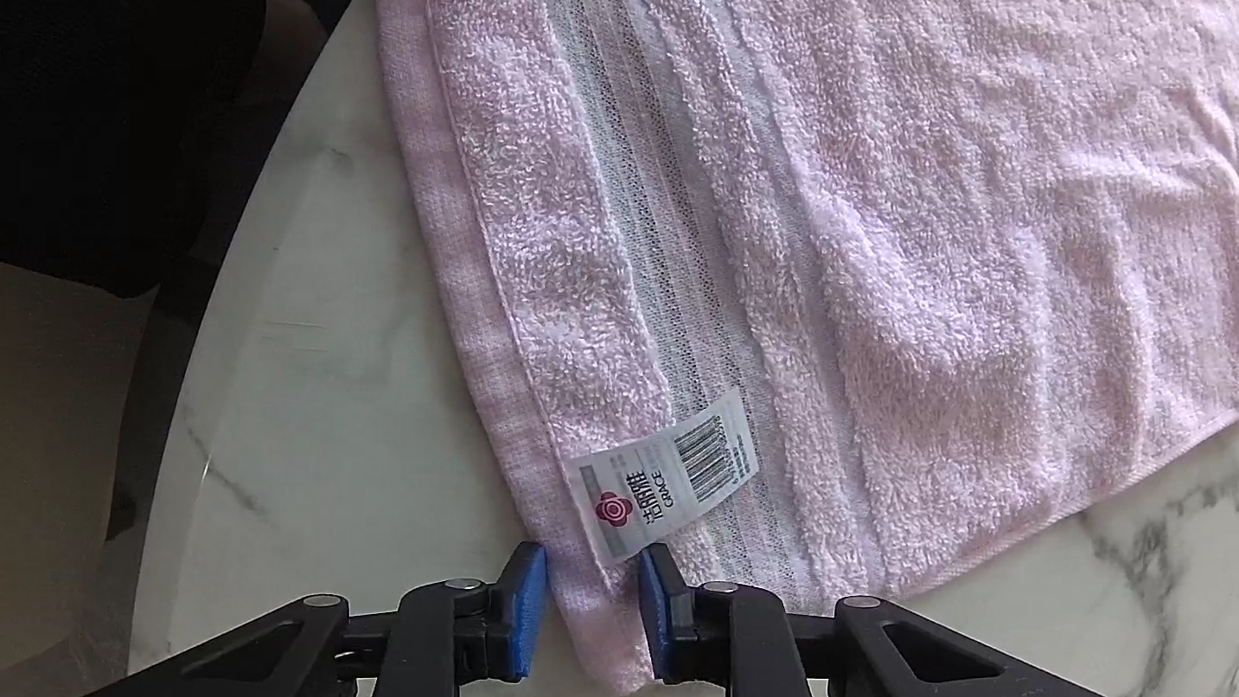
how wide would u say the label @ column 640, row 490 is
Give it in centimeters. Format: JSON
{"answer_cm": 2.4}
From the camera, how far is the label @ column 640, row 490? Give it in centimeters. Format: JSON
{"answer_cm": 15.6}
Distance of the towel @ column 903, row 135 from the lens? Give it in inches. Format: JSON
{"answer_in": 6.2}
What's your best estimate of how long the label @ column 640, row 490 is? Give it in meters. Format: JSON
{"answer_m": 0.048}
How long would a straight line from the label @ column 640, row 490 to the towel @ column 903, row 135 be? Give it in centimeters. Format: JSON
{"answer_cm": 12.4}
